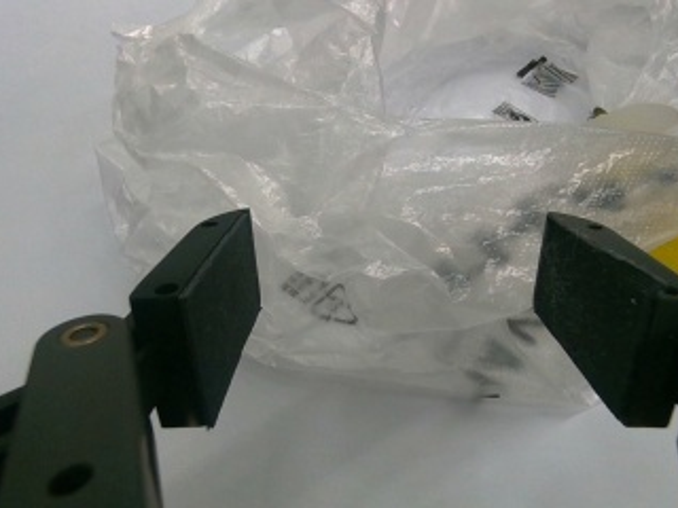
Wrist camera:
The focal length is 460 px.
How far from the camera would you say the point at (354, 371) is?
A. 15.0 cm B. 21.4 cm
A

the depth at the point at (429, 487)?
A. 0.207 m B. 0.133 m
B

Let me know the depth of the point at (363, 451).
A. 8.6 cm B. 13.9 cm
B

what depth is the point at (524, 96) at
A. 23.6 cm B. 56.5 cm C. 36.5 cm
A

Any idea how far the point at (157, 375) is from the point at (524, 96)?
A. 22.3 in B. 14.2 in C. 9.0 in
C

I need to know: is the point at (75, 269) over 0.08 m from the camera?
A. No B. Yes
B

